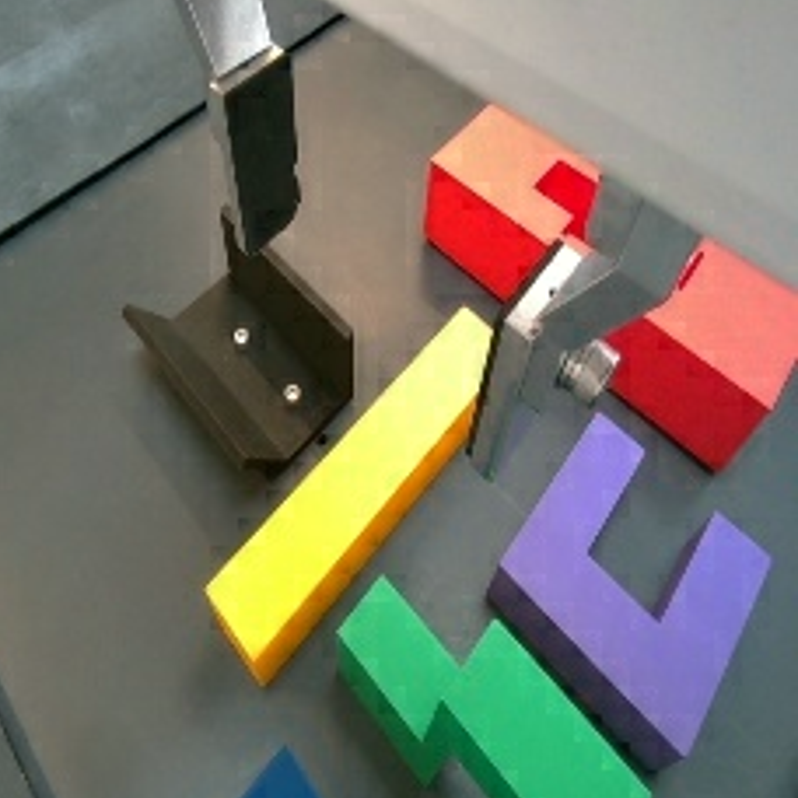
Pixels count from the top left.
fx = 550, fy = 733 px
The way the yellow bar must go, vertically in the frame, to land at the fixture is up.
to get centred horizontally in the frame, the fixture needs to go right.
